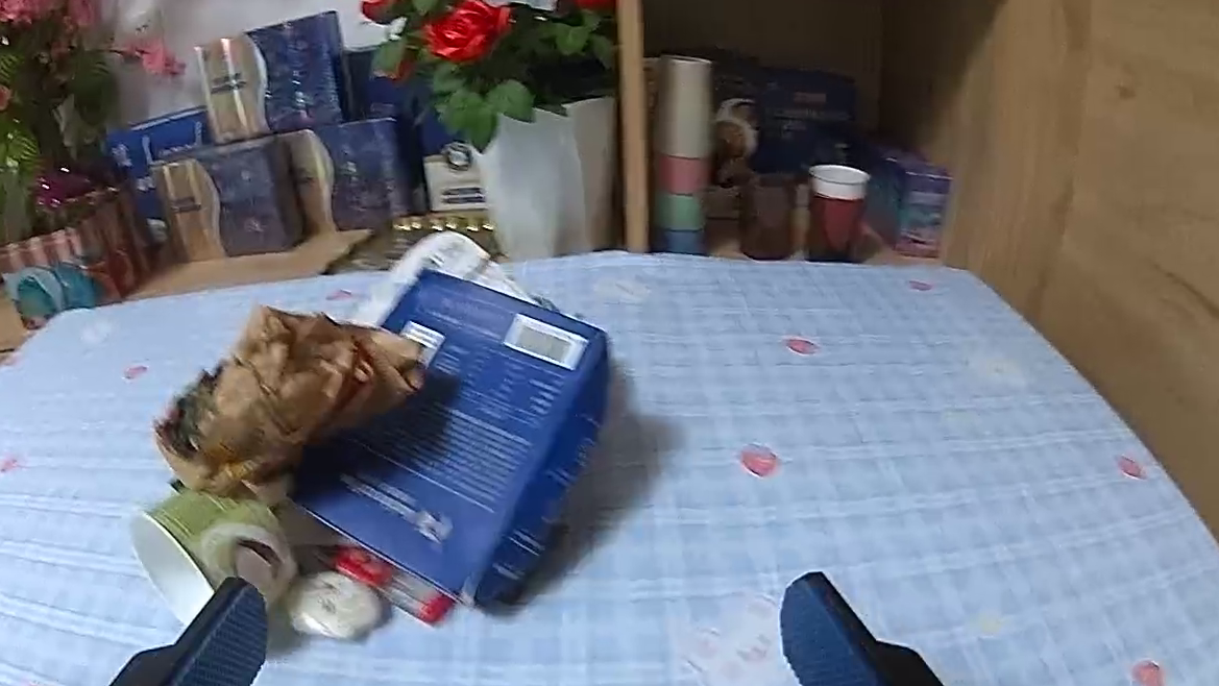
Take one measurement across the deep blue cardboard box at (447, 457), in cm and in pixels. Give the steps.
True size ≈ 14.9 cm
Edge pixels: (394, 563), (527, 302)
Apparent size = √((527 - 394)² + (563 - 302)²) = 293 px
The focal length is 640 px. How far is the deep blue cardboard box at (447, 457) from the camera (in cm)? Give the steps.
Depth = focal length × true size / apparent size = 640 × 14.9 / 293 = 32.5 cm
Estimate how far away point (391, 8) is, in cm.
53.4
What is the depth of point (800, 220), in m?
0.685
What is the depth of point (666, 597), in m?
0.306
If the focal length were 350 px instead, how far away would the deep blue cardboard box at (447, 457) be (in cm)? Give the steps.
Depth = focal length × true size / apparent size = 350 × 14.9 / 293 = 17.8 cm
